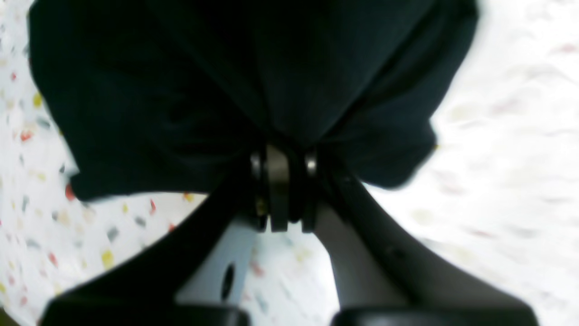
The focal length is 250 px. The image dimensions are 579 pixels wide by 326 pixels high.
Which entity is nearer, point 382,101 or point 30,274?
point 382,101

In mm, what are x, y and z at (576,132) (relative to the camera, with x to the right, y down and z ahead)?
(186, -20, 157)

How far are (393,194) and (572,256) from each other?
12.7 cm

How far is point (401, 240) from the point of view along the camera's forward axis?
6.1 centimetres

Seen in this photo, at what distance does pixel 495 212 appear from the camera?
16.6 centimetres

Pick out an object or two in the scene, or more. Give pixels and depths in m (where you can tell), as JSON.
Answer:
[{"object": "table", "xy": [498, 136], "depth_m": 0.162}, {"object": "shirt", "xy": [217, 72]}]

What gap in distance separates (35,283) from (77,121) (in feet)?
0.47

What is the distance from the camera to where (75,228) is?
19.4cm

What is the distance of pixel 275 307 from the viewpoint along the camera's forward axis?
18.4cm

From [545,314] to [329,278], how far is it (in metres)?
0.15

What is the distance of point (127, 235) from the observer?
189 mm

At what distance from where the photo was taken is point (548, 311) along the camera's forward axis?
0.550 ft

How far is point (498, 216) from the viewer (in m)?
0.17

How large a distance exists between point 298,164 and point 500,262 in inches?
6.72

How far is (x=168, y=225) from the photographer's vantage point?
179mm

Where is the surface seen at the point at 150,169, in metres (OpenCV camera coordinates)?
(-0.096, 0.004, 0.171)
